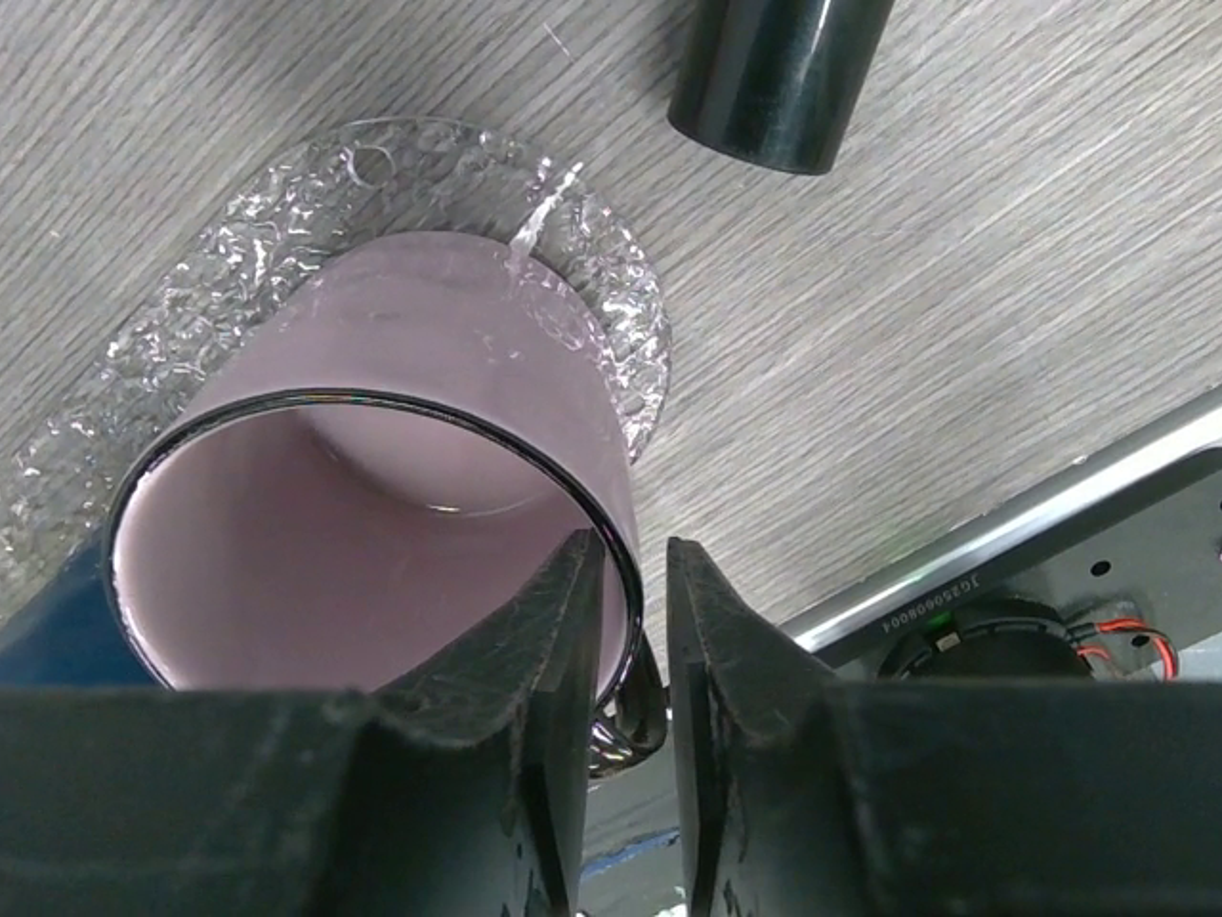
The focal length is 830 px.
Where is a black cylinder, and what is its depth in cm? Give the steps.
Position in the image: (779, 52)
Endpoints: (687, 45), (858, 92)
Size in the image = sqrt((858 - 687)^2 + (92 - 45)^2) = 177 px
Physical size ≈ 3.4 cm
Depth = focal length * physical size / size in the image = 830 * 3.4 / 177 = 15.9 cm
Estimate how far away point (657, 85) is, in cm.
18.0
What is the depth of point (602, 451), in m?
0.151
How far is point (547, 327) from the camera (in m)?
0.168
